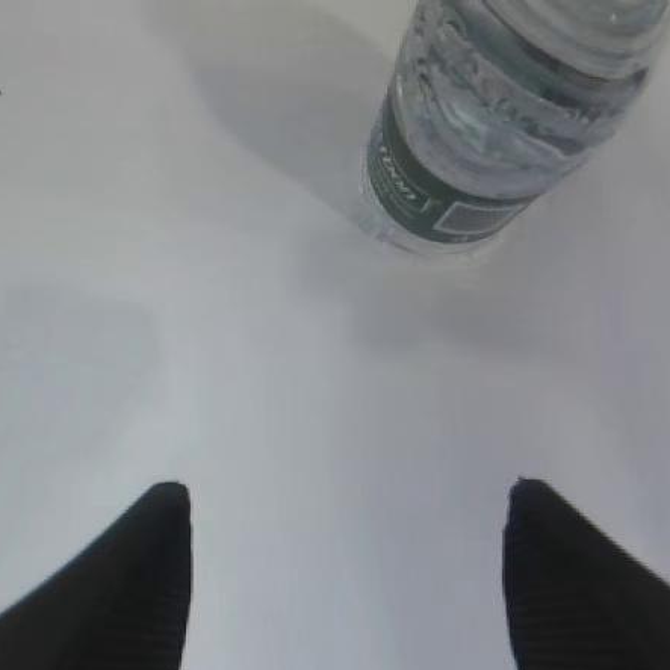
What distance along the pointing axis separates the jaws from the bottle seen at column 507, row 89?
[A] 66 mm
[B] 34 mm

[A] 66 mm

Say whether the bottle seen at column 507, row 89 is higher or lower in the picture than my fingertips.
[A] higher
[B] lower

[A] higher

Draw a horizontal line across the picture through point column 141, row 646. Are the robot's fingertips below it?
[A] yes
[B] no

[B] no

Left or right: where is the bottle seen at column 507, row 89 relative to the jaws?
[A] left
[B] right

[B] right

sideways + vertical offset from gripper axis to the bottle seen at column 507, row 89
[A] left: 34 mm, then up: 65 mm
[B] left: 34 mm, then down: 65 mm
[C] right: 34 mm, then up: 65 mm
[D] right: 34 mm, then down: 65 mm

[C] right: 34 mm, then up: 65 mm

